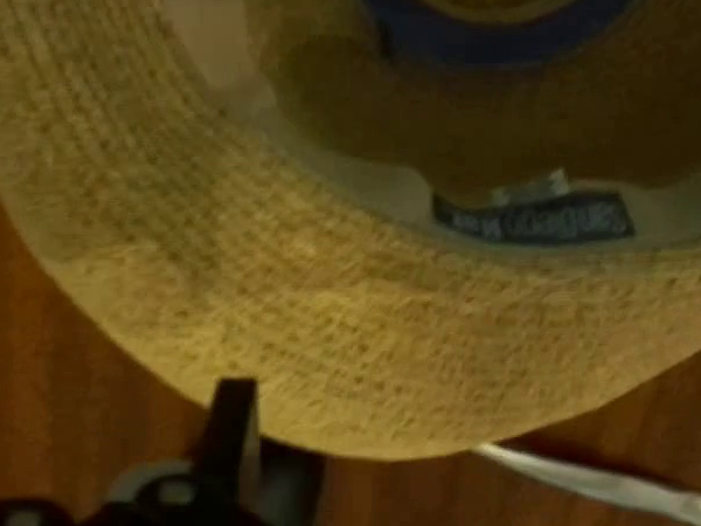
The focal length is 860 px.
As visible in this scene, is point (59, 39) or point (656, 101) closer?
point (59, 39)

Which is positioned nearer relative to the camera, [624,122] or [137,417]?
[624,122]

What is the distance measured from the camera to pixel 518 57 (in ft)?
1.008

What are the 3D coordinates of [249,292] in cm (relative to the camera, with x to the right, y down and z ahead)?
(-2.5, 0.7, 21.0)

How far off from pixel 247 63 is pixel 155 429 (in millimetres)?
193

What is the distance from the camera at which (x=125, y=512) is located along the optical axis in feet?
0.368

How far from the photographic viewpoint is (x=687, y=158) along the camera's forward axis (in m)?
0.248

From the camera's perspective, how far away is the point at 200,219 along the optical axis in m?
0.203

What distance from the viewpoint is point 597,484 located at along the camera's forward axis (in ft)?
1.238

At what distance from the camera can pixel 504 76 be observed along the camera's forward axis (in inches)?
12.14

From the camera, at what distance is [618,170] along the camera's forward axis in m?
0.254

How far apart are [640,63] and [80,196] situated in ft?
0.623

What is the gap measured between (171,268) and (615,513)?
274mm

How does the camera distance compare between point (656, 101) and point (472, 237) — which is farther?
point (656, 101)

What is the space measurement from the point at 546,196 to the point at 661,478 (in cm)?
20.6

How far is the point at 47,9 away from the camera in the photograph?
181 millimetres

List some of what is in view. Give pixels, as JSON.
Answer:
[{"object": "blue ring", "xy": [492, 40]}]

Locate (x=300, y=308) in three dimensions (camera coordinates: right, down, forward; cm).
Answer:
(-1.3, 1.1, 21.5)
